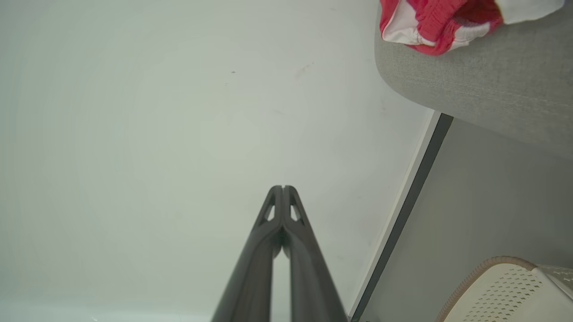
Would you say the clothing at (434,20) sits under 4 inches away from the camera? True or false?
False
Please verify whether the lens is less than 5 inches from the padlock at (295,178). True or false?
Padlock not visible
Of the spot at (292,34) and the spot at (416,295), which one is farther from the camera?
spot at (416,295)
